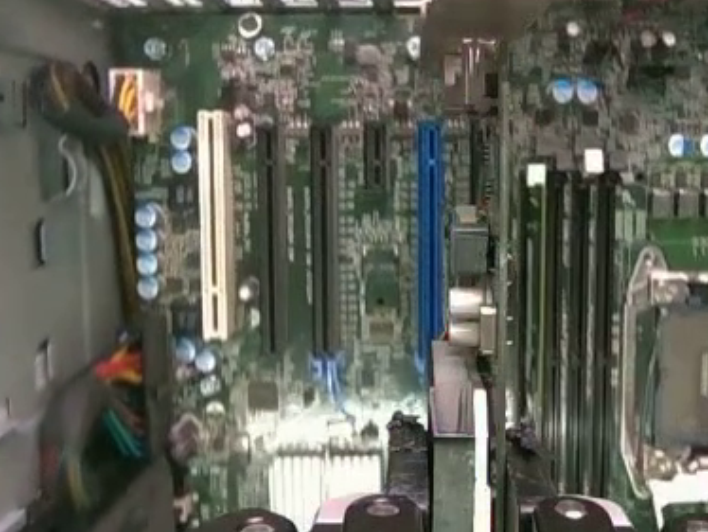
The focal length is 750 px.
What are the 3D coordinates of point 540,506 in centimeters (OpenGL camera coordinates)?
(2.8, -3.6, -11.1)

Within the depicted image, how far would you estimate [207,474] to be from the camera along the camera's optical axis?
312 mm

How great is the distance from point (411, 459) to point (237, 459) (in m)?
0.187

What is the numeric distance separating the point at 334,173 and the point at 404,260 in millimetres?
44

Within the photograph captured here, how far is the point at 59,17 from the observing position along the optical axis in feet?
0.823

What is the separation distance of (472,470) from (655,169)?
193mm

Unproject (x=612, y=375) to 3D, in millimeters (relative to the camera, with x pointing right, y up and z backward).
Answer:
(104, -44, -294)

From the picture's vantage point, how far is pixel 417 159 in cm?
28.1

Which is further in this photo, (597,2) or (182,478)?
(182,478)

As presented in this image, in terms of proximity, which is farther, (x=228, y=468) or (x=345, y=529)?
(x=228, y=468)

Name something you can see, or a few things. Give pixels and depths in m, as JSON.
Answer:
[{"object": "green motherboard", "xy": [373, 135], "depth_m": 0.279}]

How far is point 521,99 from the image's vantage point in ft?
0.926

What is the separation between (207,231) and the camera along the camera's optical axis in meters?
0.285

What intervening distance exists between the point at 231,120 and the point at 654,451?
213mm

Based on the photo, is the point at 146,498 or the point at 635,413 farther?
the point at 635,413

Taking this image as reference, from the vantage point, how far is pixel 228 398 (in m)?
0.307

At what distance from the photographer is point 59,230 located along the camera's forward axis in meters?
0.258

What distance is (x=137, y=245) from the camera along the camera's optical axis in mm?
293
